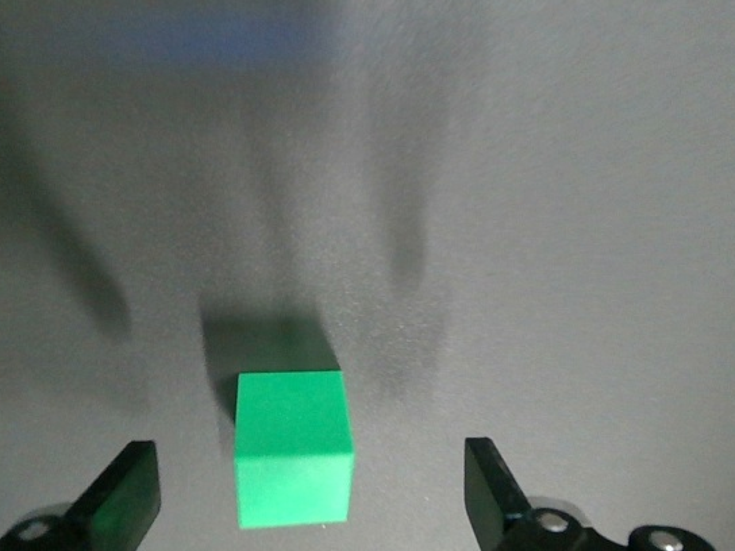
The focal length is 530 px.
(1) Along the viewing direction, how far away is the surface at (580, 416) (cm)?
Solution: 21.2 centimeters.
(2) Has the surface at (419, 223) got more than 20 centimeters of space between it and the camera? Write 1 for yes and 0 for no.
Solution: 0
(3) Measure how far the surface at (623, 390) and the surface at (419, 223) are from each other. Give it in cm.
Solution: 11.8 centimeters.
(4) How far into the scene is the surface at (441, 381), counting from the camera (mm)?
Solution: 188 millimeters.
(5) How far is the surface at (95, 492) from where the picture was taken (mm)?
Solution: 120 millimeters.
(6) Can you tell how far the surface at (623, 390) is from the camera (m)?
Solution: 0.206 meters.
